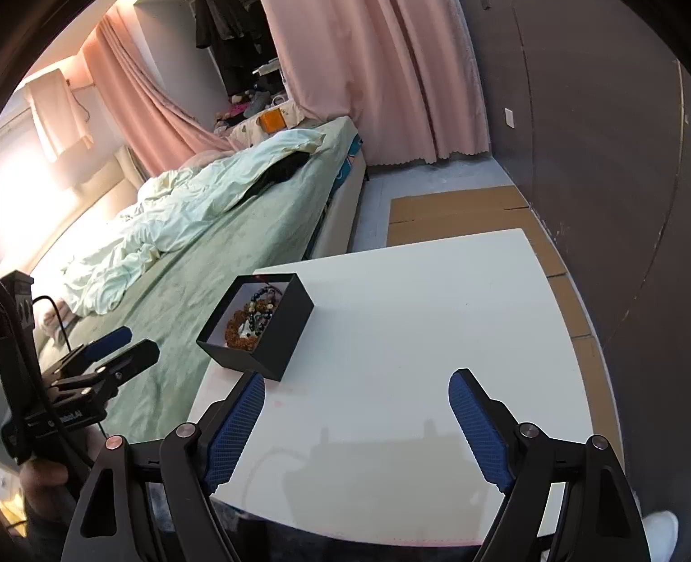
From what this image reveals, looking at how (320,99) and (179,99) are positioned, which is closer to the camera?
(320,99)

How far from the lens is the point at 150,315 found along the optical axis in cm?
51.6

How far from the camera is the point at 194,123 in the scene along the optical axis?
1.562 meters

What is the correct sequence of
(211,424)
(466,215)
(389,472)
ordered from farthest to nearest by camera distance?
(466,215), (389,472), (211,424)

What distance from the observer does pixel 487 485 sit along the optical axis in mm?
147

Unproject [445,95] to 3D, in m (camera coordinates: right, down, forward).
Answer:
(0.541, -1.046, 1.231)

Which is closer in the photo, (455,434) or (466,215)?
(455,434)

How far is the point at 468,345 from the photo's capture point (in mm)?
245

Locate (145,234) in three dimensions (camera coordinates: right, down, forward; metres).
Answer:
(-0.708, -0.178, 0.790)

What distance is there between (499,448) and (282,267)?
0.426 m

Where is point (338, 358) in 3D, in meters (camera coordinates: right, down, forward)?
(-0.008, 0.082, 0.290)

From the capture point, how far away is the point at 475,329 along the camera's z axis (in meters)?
0.255

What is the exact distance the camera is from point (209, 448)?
0.063 m

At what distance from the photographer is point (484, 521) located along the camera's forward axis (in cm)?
12.5

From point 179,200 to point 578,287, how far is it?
164.3 centimetres

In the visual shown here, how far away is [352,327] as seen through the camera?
0.315 m

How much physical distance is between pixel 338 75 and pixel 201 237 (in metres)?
1.204

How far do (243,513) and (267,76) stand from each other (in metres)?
3.189

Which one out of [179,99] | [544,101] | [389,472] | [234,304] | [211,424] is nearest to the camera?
[211,424]

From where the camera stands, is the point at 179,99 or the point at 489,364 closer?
the point at 489,364

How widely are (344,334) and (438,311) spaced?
109mm

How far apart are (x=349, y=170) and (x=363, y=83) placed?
0.611m

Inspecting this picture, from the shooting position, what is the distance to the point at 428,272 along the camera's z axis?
33.5 cm
